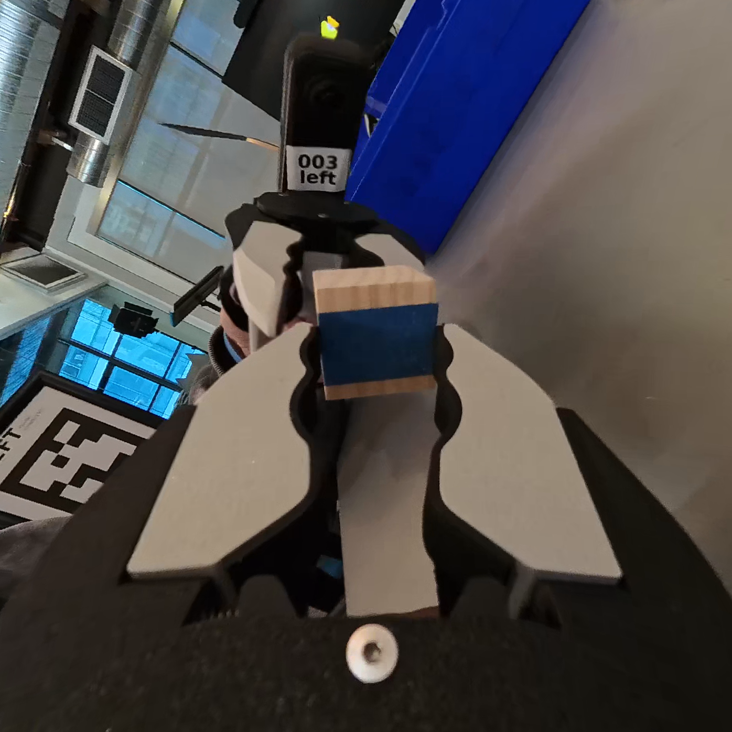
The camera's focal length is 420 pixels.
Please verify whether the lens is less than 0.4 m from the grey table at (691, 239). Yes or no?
Yes
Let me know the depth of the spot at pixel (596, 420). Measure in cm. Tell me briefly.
The camera sees the spot at pixel (596, 420) at a depth of 16.7 cm.
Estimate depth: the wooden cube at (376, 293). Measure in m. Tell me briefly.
The camera sees the wooden cube at (376, 293) at a depth of 0.132 m.
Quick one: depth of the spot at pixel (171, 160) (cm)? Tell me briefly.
From the viewpoint of this photo, the spot at pixel (171, 160) is 477.5 cm away.
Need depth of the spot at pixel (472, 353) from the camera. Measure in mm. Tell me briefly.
In camera coordinates, the spot at pixel (472, 353) has a depth of 111 mm.
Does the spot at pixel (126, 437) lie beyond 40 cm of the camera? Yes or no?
Yes
